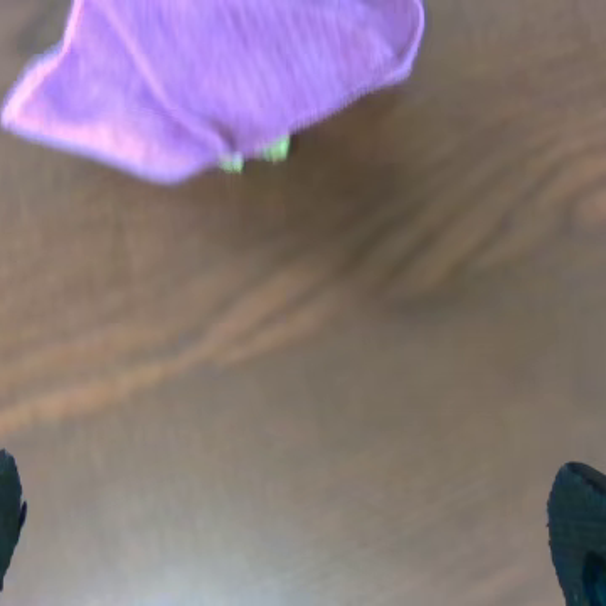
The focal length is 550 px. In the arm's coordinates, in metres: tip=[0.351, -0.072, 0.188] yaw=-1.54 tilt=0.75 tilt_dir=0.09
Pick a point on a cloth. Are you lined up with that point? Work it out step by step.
Cloth: pixel (175, 83)
Going straight down, the gripper lands at: (304, 489)
Offset right in the image ≈ -0.063 m
Offset up in the image ≈ 0.197 m
Image right, in the arm's axes = (cos(yaw), sin(yaw)) = (cos(-1.54), sin(-1.54)) = (0.031, -1.000)
Image up, in the arm's axes = (-sin(yaw), cos(yaw)) = (1.000, 0.031)
Move = offset right · image right + offset up · image up = -0.063 · (0.031, -1.000) + 0.197 · (1.000, 0.031) = (0.195, 0.069) m
New position = tip + move = (0.351, -0.072) + (0.195, 0.069) = (0.546, -0.003) m
Length of the move = √(0.195² + 0.069²) = 0.207 m
Lined up (within 0.02 m)? 0.207 ≥ 0.02, so no
